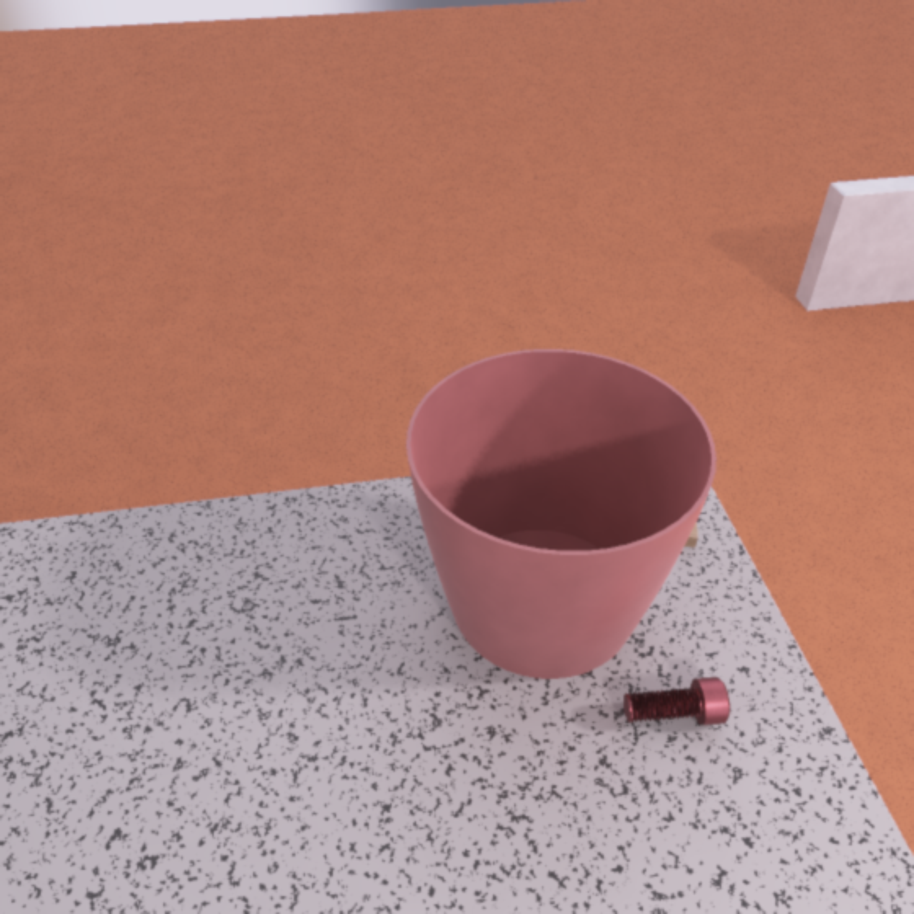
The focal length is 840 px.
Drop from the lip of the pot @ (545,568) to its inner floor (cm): 16.3cm
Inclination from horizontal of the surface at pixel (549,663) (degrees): 78°
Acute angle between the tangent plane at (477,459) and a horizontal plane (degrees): 80°
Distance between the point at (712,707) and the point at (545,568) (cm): 17.2cm
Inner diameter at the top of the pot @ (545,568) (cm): 19.0cm
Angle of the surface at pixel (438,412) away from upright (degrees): 5°
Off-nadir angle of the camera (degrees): 47°
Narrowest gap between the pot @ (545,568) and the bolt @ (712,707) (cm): 3.0cm
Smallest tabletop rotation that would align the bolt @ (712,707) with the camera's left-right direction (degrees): 5°
